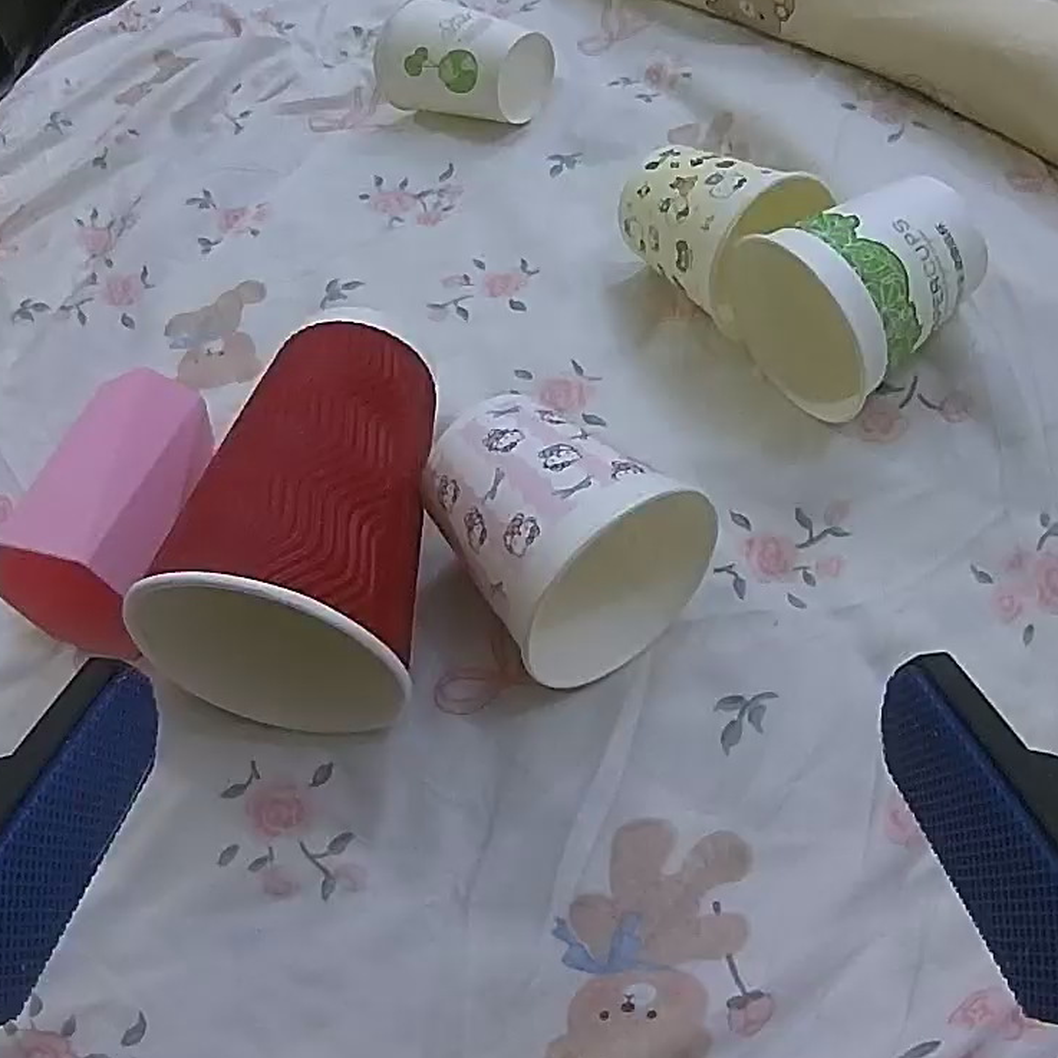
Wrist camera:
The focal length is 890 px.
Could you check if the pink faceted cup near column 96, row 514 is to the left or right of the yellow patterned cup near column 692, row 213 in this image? left
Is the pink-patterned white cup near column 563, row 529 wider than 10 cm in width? no
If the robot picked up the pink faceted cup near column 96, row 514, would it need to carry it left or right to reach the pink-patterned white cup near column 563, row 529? right
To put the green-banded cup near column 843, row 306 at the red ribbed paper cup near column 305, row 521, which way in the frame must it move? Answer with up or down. down
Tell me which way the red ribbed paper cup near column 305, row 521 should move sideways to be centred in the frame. right
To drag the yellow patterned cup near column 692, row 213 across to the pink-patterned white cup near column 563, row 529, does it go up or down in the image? down
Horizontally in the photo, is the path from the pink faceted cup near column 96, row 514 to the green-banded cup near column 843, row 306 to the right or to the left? right
